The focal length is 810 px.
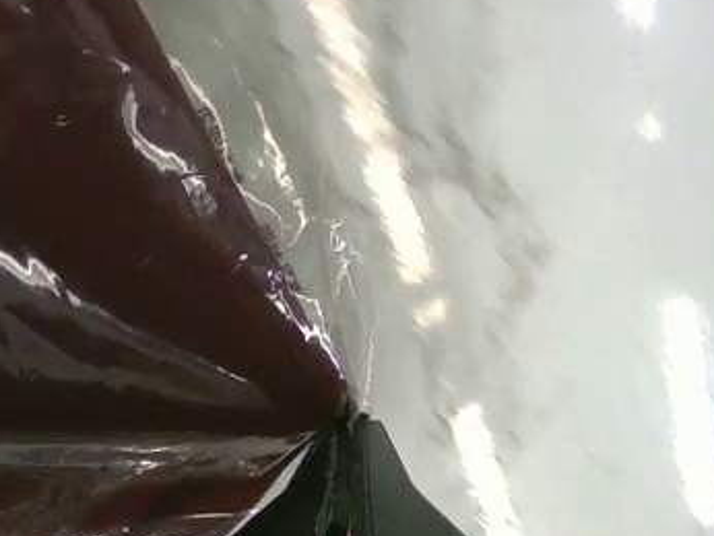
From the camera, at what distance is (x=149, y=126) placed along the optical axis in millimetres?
121

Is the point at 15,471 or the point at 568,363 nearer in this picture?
the point at 15,471

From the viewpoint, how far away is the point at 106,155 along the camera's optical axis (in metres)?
0.12

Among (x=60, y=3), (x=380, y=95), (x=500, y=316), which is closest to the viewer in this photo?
(x=60, y=3)

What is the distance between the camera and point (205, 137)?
0.12 metres

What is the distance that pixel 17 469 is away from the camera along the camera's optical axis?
0.443 ft

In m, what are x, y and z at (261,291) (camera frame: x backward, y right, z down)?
(-0.135, -0.016, 0.004)

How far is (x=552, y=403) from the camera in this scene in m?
0.17

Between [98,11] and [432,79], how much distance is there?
5.2 cm

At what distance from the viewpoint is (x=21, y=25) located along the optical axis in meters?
0.11

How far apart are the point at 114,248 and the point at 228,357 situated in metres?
0.03

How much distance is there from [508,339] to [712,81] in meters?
0.06

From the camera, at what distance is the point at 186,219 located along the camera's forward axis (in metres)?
0.13

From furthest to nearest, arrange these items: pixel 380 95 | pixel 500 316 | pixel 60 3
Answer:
pixel 500 316 > pixel 380 95 > pixel 60 3

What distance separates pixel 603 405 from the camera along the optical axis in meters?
0.17

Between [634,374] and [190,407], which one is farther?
[634,374]

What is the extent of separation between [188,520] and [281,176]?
6.6 cm

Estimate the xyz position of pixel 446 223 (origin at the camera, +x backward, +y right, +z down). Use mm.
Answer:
(-145, 16, -8)

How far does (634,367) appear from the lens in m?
0.17

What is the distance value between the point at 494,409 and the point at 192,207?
0.08 meters

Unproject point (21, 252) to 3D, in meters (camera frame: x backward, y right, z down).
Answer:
(-0.122, -0.051, -0.002)

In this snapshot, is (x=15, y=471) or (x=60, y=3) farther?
(x=15, y=471)

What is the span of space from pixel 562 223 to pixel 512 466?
0.182 ft
